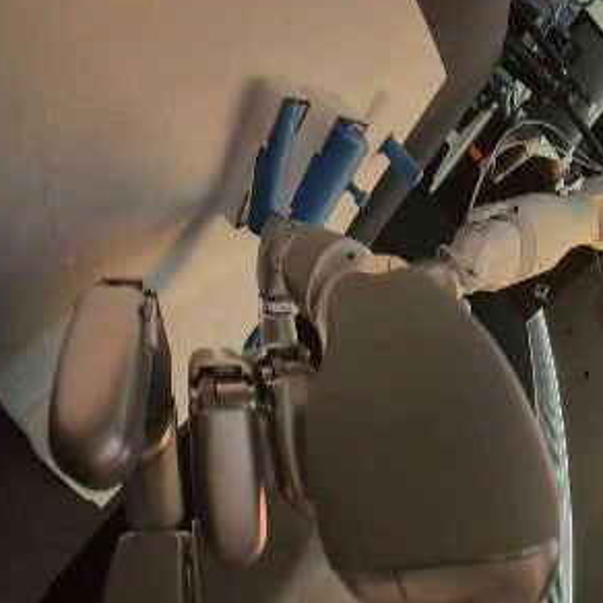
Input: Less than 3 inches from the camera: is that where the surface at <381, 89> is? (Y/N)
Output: N.
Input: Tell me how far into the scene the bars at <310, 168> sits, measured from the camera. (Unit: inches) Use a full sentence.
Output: The distance between the lens and the bars at <310, 168> is 5.4 inches.
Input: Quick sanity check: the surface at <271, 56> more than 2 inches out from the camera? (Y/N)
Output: Y.
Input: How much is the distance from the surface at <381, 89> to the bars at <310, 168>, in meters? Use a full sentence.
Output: The surface at <381, 89> and the bars at <310, 168> sit about 0.092 meters from each other.
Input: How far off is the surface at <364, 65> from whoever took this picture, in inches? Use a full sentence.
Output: The distance between the lens and the surface at <364, 65> is 5.4 inches.
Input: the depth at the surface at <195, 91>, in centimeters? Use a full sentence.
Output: From where the picture was taken, the surface at <195, 91> is about 7.9 centimeters away.
